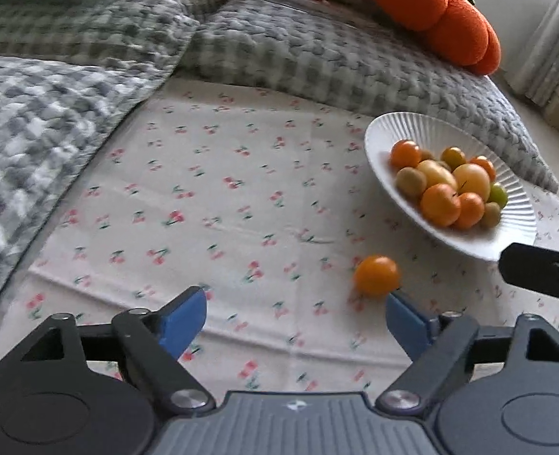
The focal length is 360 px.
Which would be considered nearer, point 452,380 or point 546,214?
point 452,380

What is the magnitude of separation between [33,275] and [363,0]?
2.039 feet

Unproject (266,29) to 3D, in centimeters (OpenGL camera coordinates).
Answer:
(-1.9, 24.6, -39.8)

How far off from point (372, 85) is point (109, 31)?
33.1 cm

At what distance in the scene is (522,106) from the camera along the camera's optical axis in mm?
1850

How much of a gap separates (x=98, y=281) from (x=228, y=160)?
166 mm

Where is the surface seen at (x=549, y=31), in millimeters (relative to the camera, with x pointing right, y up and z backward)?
(1684, 1218, -1512)

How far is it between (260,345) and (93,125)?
0.224 metres

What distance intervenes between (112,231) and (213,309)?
10.0 centimetres

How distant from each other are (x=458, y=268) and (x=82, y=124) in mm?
366

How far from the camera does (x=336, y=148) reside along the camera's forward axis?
0.383m

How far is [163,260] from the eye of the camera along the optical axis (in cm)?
25.2

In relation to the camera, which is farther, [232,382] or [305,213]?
[305,213]

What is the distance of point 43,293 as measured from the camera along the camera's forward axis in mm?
208

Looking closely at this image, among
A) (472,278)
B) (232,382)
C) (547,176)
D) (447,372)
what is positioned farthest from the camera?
(547,176)

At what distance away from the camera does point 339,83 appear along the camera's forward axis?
41.4cm

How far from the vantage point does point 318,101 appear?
1.400 ft

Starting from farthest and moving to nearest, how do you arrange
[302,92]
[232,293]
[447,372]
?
[302,92] > [232,293] > [447,372]

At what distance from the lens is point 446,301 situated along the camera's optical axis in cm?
28.4

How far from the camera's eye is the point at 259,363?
221 millimetres

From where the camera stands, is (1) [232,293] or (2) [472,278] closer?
(1) [232,293]

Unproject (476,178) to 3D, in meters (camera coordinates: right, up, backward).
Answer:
(0.199, 0.048, -0.323)

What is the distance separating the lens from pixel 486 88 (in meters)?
0.485
